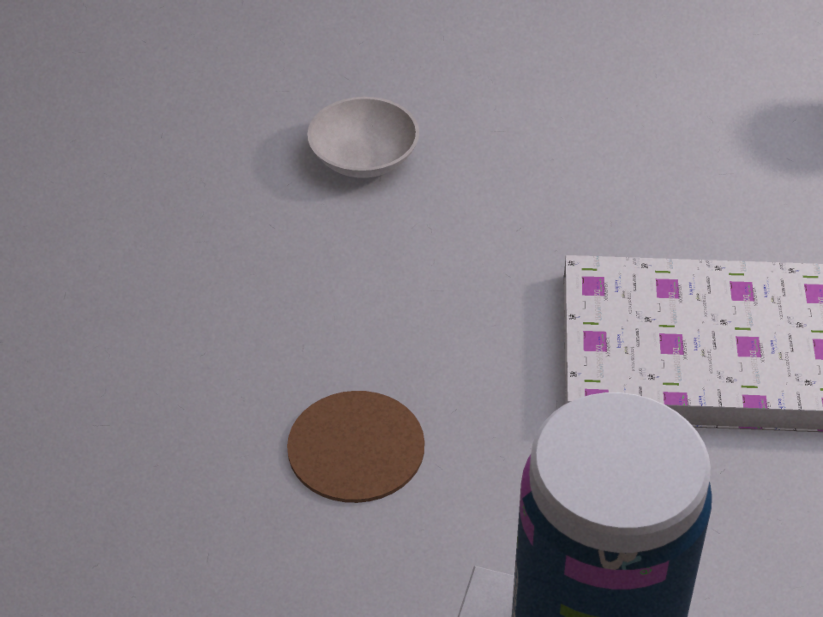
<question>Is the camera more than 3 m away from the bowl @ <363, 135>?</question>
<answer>No</answer>
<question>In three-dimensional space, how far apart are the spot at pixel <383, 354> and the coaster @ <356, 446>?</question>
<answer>0.090 m</answer>
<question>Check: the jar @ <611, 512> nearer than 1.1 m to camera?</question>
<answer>Yes</answer>
